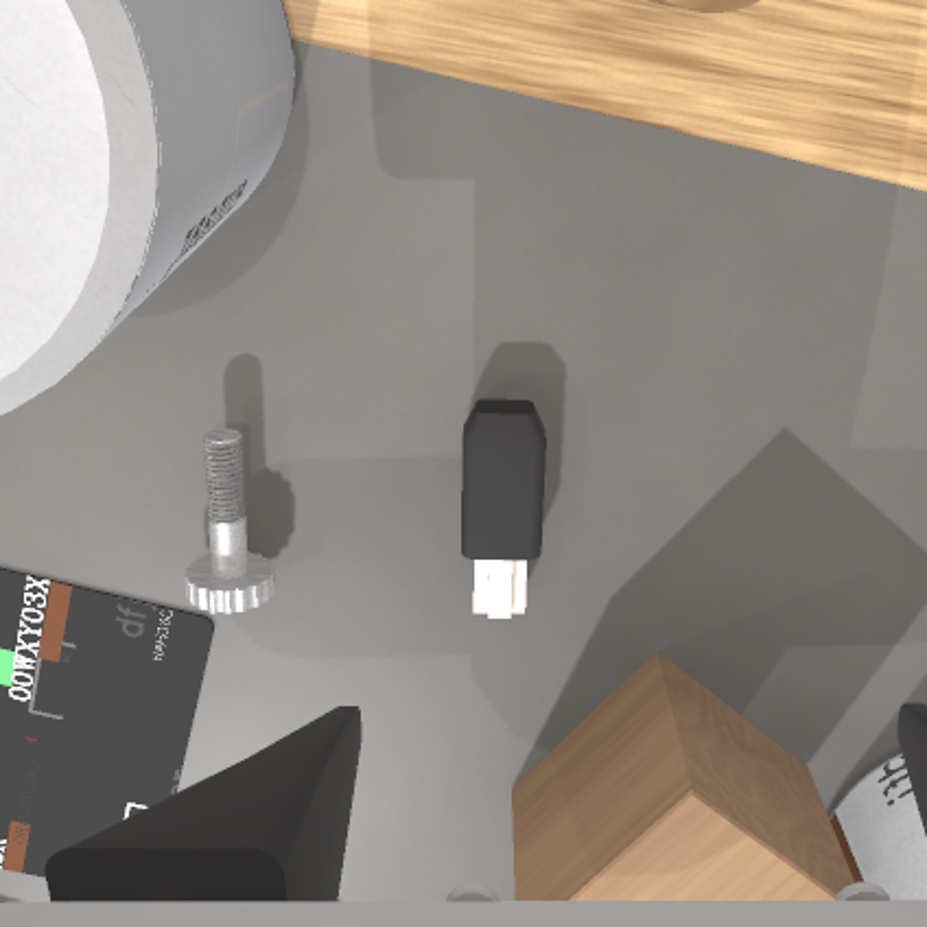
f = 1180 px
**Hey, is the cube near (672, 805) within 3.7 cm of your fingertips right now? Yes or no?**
no

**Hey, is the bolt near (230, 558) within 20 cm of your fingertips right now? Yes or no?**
yes

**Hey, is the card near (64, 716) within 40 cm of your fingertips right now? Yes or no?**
yes

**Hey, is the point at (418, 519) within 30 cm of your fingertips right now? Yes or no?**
yes

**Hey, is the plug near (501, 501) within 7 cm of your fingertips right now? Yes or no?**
no

